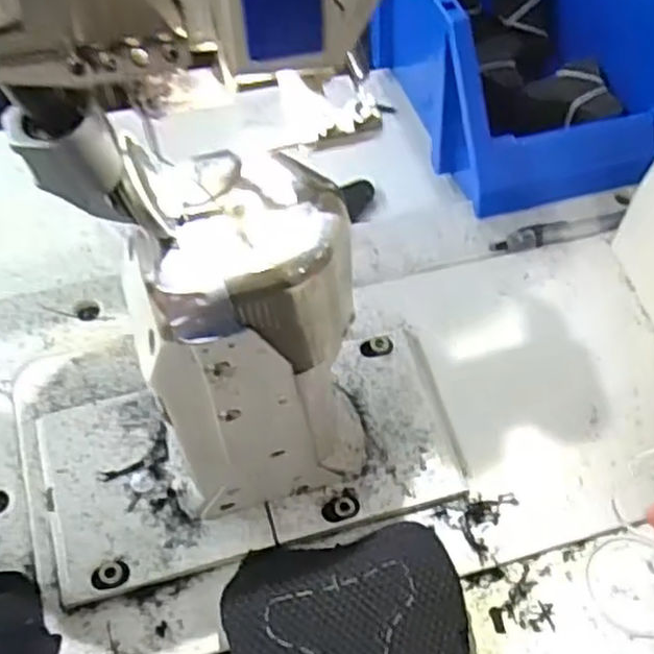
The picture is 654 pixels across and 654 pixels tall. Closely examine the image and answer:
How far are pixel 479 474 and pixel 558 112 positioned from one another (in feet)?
0.955

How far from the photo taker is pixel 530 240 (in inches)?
17.87

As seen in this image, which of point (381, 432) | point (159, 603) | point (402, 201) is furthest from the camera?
point (402, 201)

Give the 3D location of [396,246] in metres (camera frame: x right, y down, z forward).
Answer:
(0.045, -0.047, 0.463)

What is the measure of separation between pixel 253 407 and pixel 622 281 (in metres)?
0.269

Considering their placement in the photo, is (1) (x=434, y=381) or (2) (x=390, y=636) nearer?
(2) (x=390, y=636)

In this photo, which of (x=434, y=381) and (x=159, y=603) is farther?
(x=434, y=381)

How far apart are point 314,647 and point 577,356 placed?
218mm

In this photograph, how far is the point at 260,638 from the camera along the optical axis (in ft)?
1.012

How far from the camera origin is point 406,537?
1.100ft

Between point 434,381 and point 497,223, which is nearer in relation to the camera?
point 434,381

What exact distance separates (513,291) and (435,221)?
0.240 ft

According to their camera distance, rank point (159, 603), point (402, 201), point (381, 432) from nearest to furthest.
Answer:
point (159, 603) → point (381, 432) → point (402, 201)

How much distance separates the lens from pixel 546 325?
1.373ft

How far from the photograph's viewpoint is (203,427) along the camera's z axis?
0.281 metres

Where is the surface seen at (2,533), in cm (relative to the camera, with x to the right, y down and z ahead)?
(-15.6, 10.3, 36.8)

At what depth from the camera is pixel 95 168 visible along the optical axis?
203 mm

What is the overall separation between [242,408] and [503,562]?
0.163m

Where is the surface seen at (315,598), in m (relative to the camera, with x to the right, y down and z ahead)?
(-0.005, 0.122, 0.318)

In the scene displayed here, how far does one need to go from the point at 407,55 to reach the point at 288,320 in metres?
0.404

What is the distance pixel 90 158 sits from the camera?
201mm

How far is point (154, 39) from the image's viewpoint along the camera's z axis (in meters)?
0.163

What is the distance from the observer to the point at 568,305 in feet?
1.401
